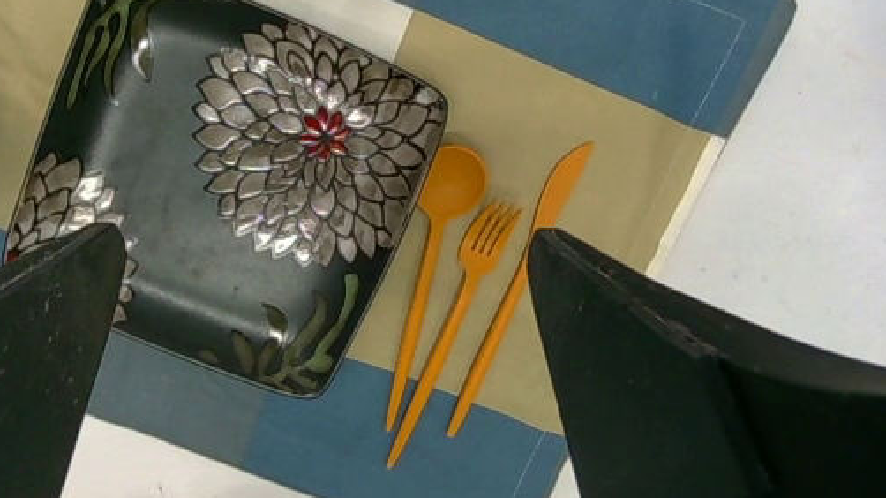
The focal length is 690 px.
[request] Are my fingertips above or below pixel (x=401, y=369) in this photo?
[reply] In the photo, the fingertips are above pixel (x=401, y=369).
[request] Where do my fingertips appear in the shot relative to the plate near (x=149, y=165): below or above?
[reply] In the shot, the fingertips are below the plate near (x=149, y=165).
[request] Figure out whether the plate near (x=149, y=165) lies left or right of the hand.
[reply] Easy: left.
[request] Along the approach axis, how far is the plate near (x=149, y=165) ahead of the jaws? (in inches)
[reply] It's 6.0 inches.
